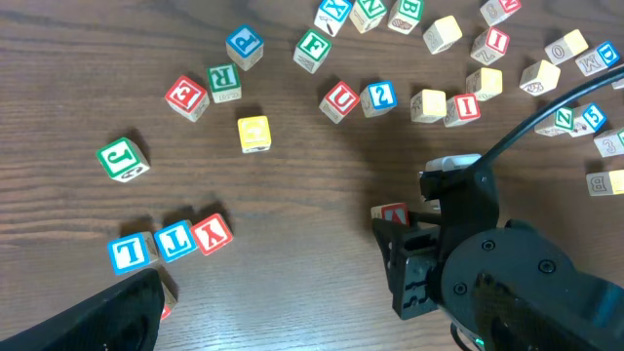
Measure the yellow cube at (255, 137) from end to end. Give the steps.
Physical size ~ 3.5 cm
Endpoints: (252, 117), (257, 151)
Size in pixels = sqrt((257 - 252)**2 + (151 - 117)**2) = 34 px
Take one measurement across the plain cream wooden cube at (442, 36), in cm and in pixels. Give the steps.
Physical size ~ 3.6 cm
Endpoints: (435, 22), (449, 48)
Size in pixels = sqrt((449 - 435)**2 + (48 - 22)**2) = 30 px
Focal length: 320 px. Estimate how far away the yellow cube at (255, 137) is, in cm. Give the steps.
Distance from the camera = focal length * physical size / size in pixels = 320 * 3.5 / 34 = 32.9 cm
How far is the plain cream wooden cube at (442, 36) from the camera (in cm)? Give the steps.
Distance from the camera = focal length * physical size / size in pixels = 320 * 3.6 / 30 = 38.4 cm
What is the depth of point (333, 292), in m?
0.348
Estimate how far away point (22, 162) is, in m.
0.304
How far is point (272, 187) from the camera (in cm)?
34.9
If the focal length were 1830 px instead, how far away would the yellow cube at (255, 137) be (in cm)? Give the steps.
Distance from the camera = focal length * physical size / size in pixels = 1830 * 3.5 / 34 = 188.4 cm
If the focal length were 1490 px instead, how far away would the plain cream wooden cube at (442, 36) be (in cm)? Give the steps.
Distance from the camera = focal length * physical size / size in pixels = 1490 * 3.6 / 30 = 178.8 cm
